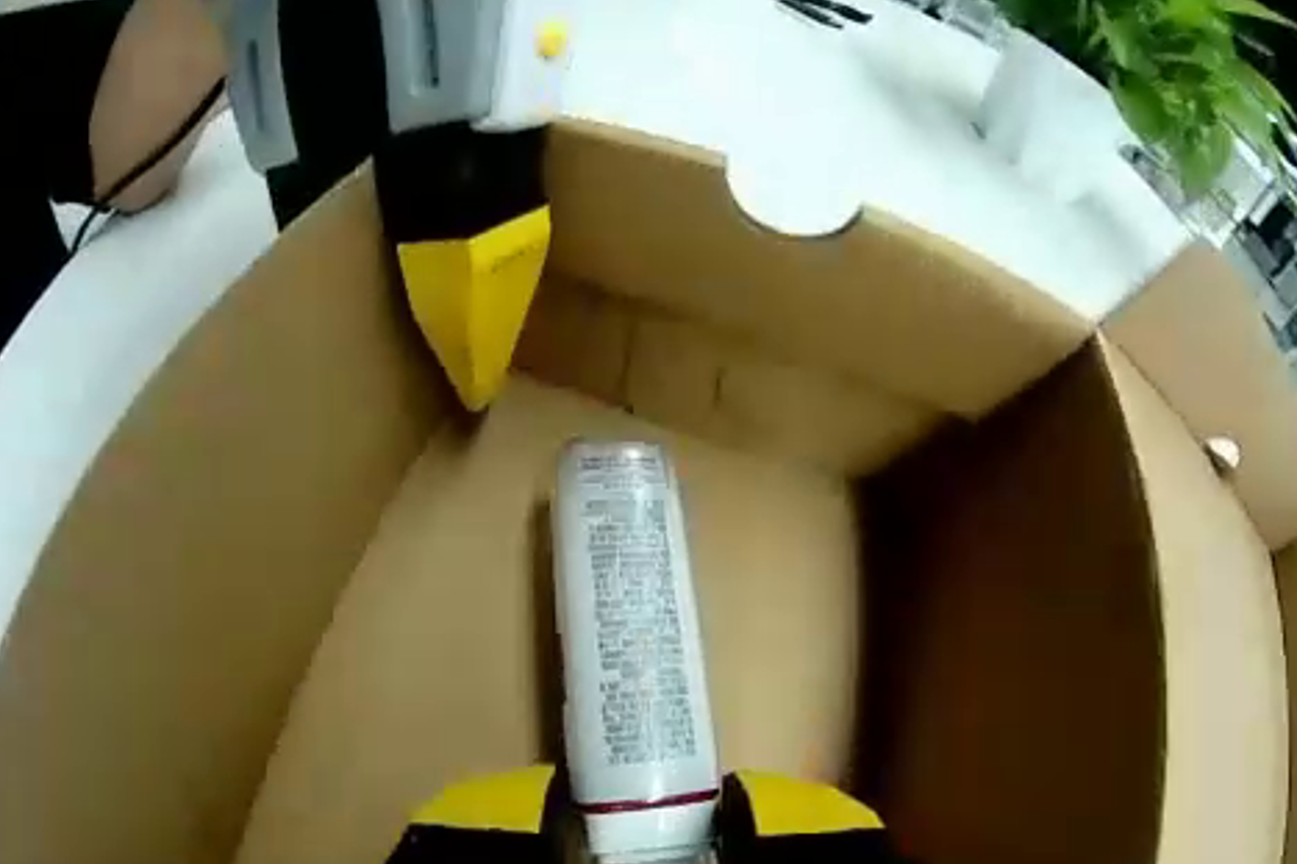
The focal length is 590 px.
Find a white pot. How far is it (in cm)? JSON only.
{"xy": [1031, 118], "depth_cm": 32.2}
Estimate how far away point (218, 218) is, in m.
0.218
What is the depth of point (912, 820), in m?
0.120
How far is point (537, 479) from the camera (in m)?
0.169
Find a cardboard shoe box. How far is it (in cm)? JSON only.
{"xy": [1001, 612], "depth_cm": 11.7}
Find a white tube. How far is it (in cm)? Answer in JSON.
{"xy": [642, 762], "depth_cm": 10.9}
